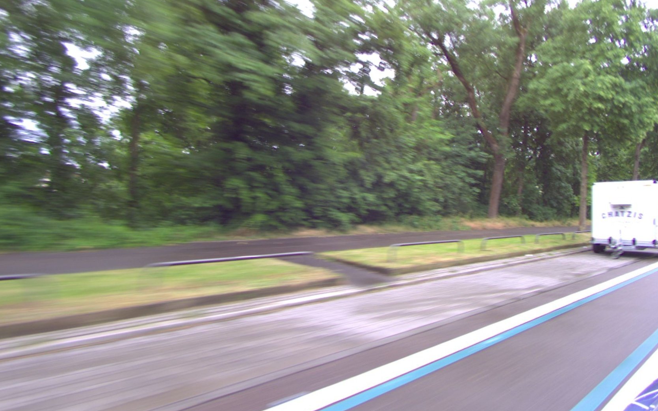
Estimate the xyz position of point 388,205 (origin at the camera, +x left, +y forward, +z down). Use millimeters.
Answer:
(-2764, 18173, -4)

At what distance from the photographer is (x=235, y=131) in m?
13.7

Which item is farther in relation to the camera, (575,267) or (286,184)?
(286,184)

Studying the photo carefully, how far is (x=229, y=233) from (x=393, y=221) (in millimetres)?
8377

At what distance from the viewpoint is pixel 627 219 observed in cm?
1322

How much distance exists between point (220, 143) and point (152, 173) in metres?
4.05

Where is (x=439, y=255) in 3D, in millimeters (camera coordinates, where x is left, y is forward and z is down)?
(-2838, 10060, 1235)

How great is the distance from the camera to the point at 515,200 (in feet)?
90.8

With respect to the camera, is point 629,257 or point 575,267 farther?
point 629,257

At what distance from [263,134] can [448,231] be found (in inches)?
383

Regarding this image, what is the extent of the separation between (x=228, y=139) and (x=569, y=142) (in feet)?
78.5

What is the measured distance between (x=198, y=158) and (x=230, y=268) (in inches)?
219

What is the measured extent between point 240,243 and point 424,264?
18.0 feet

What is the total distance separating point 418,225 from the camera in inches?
734

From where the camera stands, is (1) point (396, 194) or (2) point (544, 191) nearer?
(1) point (396, 194)

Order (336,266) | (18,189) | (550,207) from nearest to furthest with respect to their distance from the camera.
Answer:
(336,266), (18,189), (550,207)

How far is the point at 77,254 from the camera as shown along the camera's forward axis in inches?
345

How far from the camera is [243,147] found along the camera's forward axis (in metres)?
11.6

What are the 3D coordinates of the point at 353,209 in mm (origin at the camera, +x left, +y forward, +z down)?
(-1018, 16506, 146)

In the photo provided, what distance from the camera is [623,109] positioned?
17725 millimetres

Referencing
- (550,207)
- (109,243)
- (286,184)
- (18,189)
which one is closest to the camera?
(109,243)

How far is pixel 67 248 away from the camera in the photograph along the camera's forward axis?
9192mm

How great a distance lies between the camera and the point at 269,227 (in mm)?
13657
